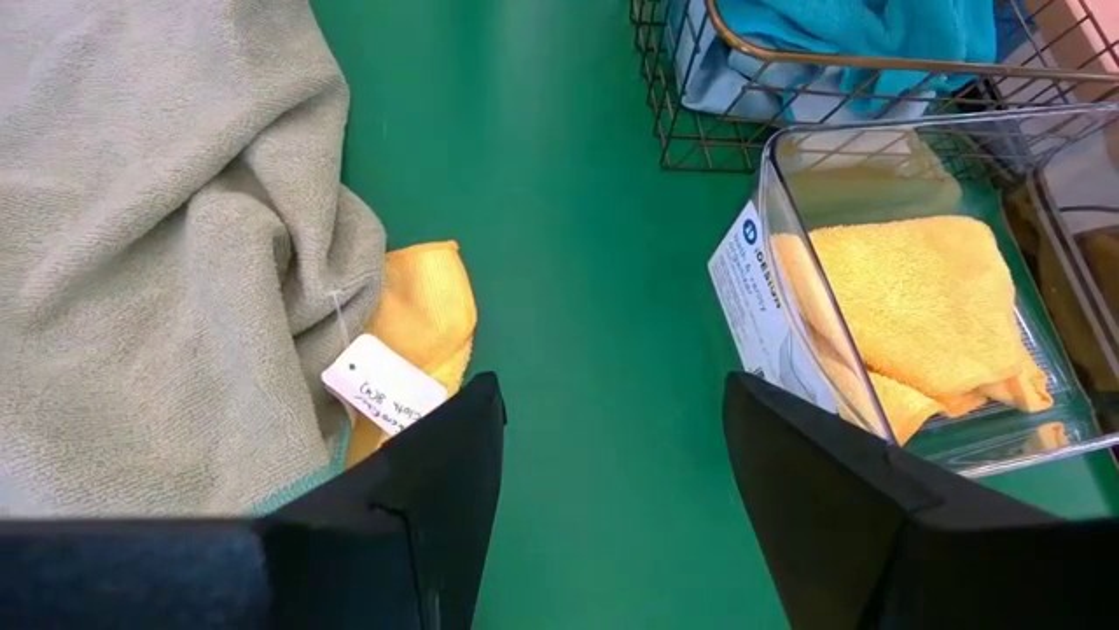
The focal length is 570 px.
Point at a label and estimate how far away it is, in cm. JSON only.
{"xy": [371, 377], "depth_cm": 23.9}
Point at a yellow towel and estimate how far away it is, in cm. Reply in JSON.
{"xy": [425, 317], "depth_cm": 27.4}
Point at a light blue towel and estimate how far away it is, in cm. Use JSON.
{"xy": [918, 28], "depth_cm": 32.3}
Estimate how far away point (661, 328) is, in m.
0.321
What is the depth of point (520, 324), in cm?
30.7
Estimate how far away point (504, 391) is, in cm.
29.2
